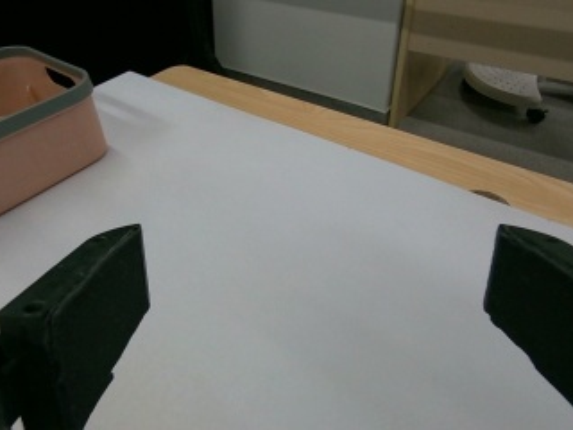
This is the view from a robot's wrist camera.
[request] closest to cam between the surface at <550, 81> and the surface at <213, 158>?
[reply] surface at <213, 158>
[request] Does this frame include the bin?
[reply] Yes
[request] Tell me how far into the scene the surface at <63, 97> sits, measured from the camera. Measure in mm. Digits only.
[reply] 367
